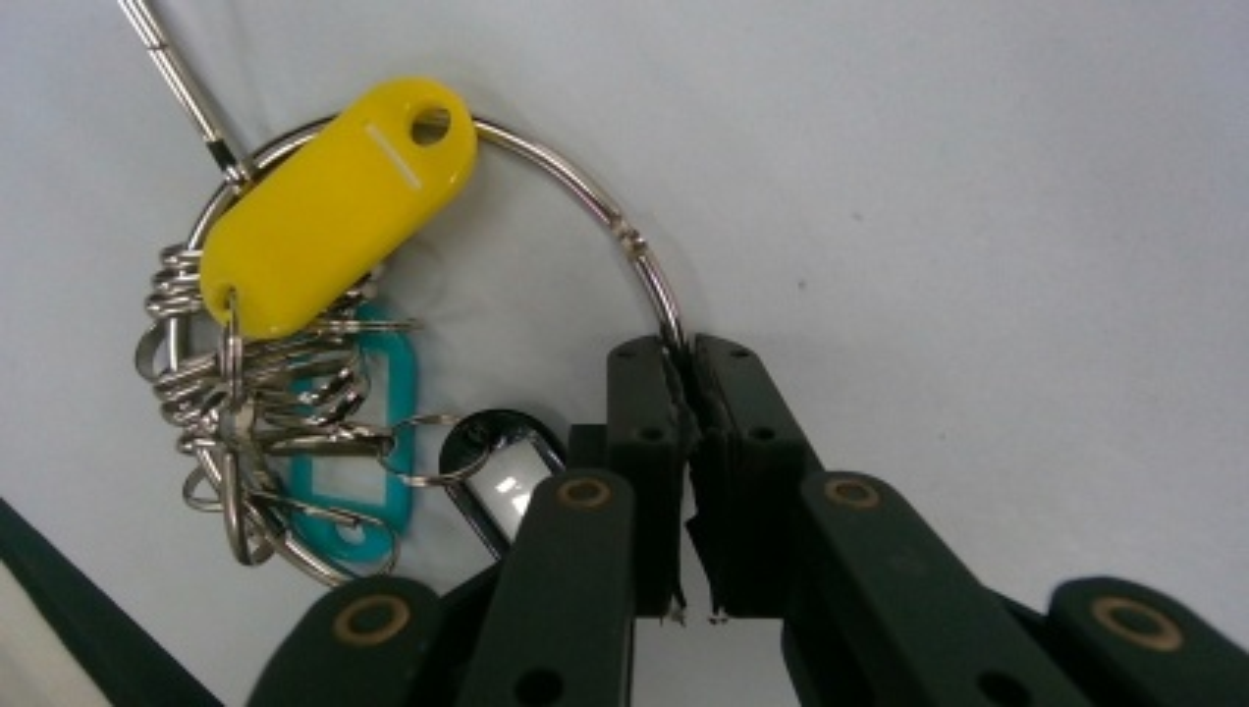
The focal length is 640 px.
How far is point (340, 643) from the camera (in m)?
0.052
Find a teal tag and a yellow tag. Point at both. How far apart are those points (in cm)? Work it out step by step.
Teal tag: pixel (399, 381), depth ~ 10.9 cm
Yellow tag: pixel (331, 207), depth ~ 9.1 cm
Offset in the image plane ~ 2.6 cm
Depth offset = 10.9 - 9.1 = 1.8 cm
Distance = sqrt(offset in the image plane**2 + depth offset**2) = sqrt(2.6**2 + 1.8**2) = 3.2 cm
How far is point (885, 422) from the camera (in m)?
0.109
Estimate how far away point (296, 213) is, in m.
0.092
